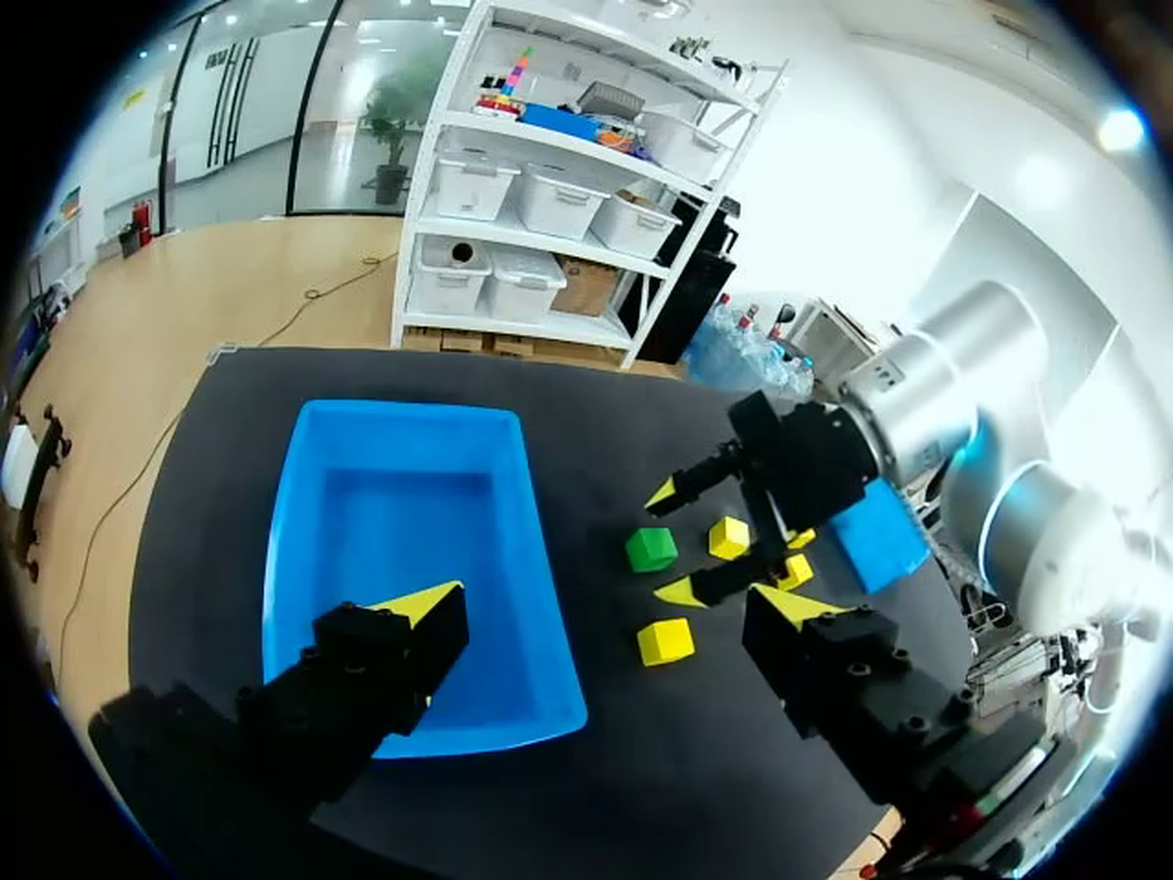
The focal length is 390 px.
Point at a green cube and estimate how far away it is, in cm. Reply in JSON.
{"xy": [649, 549], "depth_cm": 31.3}
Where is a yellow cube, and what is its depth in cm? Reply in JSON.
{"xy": [666, 642], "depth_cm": 25.7}
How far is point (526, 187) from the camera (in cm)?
119.8
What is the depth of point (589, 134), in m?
1.04
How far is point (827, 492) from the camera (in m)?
0.23
